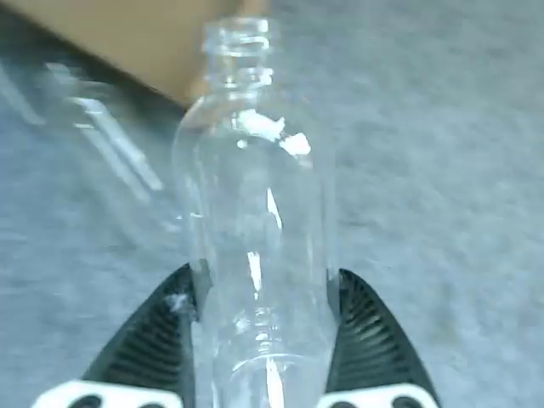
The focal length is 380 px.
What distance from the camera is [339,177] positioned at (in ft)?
0.812

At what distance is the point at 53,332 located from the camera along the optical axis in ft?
0.757

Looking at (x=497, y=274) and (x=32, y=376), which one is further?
(x=497, y=274)

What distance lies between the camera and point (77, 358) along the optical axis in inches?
9.20

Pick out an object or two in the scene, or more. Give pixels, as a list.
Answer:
- uncapped clear bottle [256, 171]

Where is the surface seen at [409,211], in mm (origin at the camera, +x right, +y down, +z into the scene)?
(85, 5, 255)

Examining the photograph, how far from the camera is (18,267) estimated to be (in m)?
0.226

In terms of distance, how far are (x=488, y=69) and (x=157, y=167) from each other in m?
0.224

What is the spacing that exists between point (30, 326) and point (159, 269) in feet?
0.269

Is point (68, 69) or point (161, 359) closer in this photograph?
point (161, 359)

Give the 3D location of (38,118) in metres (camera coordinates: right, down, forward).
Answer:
(-0.141, -0.050, 0.224)

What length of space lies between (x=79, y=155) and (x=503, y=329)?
0.302 meters

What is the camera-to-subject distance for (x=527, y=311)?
0.890 feet

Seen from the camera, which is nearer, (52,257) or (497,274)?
(52,257)

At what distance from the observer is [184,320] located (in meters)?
0.099

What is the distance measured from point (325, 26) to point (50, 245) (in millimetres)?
214

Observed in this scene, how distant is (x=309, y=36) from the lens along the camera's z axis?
9.47 inches

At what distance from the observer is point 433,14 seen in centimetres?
24.9
